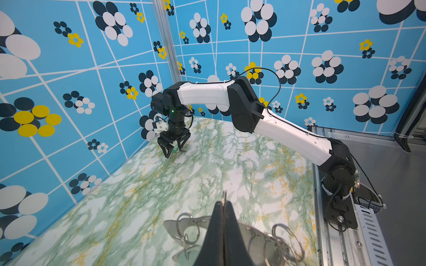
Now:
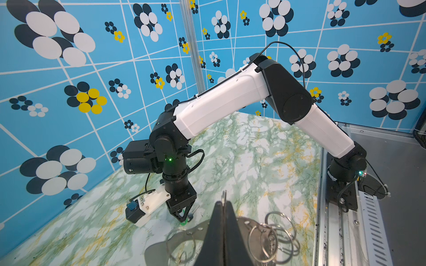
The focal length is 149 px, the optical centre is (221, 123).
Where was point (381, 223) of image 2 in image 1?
[382, 242]
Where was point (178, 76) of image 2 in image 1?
[154, 84]
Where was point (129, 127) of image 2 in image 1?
[94, 148]
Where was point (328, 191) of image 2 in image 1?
[325, 208]
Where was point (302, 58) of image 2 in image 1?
[287, 64]
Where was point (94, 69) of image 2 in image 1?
[40, 80]
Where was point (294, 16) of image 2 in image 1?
[277, 20]
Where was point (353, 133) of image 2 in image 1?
[340, 138]
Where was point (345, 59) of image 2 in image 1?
[329, 65]
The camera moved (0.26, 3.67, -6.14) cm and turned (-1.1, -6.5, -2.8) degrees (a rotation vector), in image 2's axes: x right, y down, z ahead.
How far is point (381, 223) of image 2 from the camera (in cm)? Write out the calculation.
Match in image 1: (382, 242)
Lens distortion: small, but non-square pixels can throw off triangulation
Depth: about 36.1 cm
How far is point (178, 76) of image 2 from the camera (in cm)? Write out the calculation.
Match in image 1: (154, 84)
Lens distortion: small
With the camera's turn undone = (154, 84) rotated by (1.1, 6.5, 2.8) degrees = (175, 80)
Parallax in y = 80 - 76 = 4 px, too small to triangulate
Depth: about 84.4 cm
